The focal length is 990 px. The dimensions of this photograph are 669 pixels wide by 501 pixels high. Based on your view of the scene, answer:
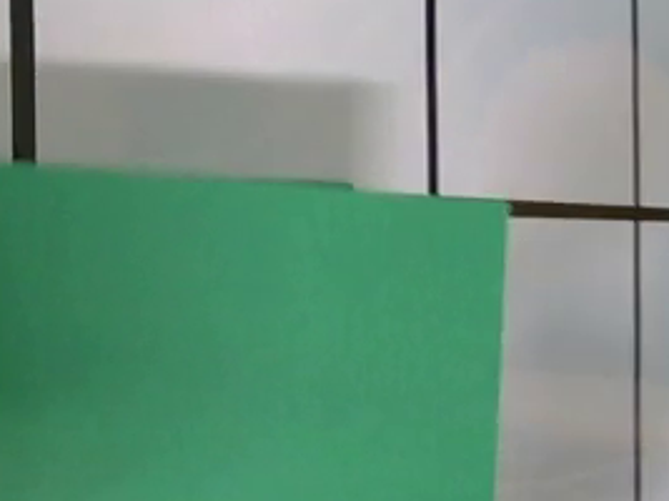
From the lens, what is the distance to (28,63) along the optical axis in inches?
5.16

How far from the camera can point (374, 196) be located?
5.93 inches

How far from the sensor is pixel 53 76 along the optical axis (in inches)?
5.29

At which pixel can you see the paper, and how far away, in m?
(224, 392), 0.138 m

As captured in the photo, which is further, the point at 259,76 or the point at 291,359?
the point at 259,76

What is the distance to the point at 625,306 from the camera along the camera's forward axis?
0.282m

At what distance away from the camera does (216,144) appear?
160 mm

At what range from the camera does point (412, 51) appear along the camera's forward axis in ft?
0.668

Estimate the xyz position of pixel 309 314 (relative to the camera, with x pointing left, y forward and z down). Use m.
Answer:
(0.004, 0.145, 0.009)

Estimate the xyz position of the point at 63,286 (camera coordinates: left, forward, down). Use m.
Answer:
(0.034, 0.123, 0.005)

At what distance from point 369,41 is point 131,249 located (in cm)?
8.2

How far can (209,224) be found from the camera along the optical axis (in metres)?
0.135

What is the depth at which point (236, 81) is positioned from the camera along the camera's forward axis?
0.163 metres

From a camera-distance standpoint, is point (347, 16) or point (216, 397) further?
point (347, 16)

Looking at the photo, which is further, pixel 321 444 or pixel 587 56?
pixel 587 56

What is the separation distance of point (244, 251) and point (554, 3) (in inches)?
5.65

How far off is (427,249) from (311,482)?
0.040 meters

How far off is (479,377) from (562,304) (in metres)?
0.093
